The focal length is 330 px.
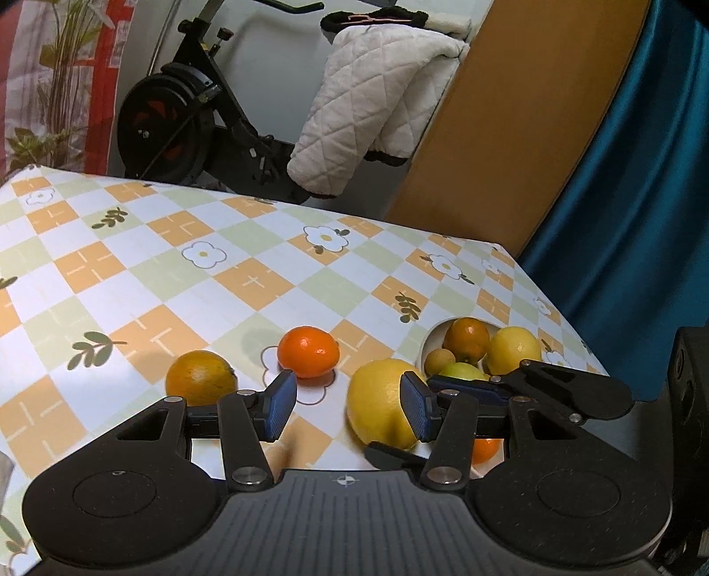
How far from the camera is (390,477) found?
6.1cm

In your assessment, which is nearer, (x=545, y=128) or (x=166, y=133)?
(x=545, y=128)

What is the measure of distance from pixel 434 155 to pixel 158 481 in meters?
0.682

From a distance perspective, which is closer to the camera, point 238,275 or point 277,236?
point 238,275

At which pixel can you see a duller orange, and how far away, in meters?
(201,377), 0.165 meters

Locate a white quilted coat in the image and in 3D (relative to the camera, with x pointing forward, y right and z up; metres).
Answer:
(368,101), at (0.662, 0.046, 0.455)

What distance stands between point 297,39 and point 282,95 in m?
0.245

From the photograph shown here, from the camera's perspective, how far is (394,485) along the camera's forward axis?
0.058 meters

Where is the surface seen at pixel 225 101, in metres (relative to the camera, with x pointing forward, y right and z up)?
(0.890, -0.400, 0.649)

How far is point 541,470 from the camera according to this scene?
55mm

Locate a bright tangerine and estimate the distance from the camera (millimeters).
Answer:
[308,353], 222 millimeters

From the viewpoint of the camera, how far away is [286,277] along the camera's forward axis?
1.048 ft

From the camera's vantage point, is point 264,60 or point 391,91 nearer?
point 391,91

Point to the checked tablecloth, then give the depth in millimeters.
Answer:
(177, 265), 273 millimeters

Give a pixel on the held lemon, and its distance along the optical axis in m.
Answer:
(377, 407), 0.192 m

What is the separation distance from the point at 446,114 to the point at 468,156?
0.320 feet

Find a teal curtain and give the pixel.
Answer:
[643, 200]

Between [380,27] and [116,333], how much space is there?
0.883 meters

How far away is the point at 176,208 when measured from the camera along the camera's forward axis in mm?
338

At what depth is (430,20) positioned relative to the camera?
0.614 meters

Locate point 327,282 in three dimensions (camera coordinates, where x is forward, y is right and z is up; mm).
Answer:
(338, -21, 19)

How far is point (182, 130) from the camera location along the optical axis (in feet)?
3.063

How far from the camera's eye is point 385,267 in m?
0.403
